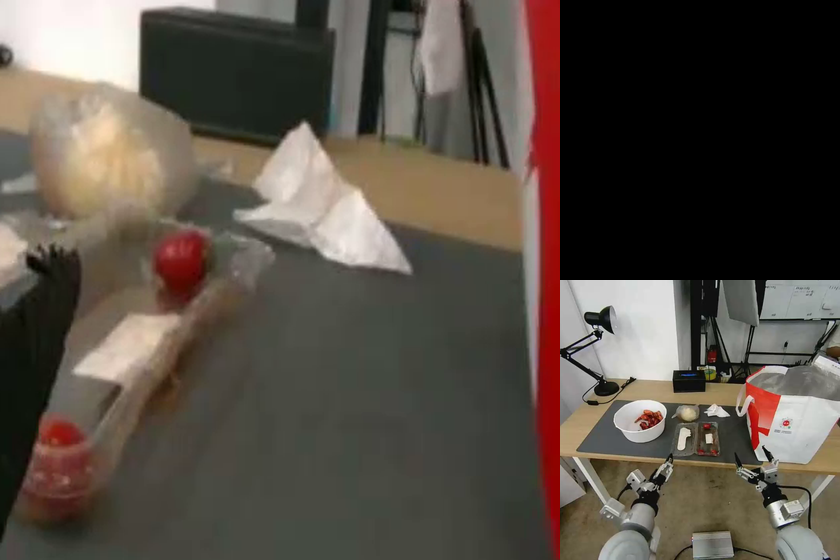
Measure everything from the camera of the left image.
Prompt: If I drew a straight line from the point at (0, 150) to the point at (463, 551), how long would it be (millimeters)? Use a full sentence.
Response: The distance from the point at (0, 150) to the point at (463, 551) is 483 mm.

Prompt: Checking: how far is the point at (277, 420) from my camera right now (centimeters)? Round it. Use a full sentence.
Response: From where the picture was taken, the point at (277, 420) is about 29 cm away.

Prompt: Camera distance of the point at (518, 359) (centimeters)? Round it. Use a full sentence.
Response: The distance between the lens and the point at (518, 359) is 37 cm.

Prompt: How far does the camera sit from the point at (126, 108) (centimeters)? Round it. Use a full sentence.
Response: Relative to the camera, the point at (126, 108) sits at a depth of 46 cm.

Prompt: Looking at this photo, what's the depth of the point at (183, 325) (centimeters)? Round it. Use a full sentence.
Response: Along the camera's viewing axis, the point at (183, 325) is 30 cm out.

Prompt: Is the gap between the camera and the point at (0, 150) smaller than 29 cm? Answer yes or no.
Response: No

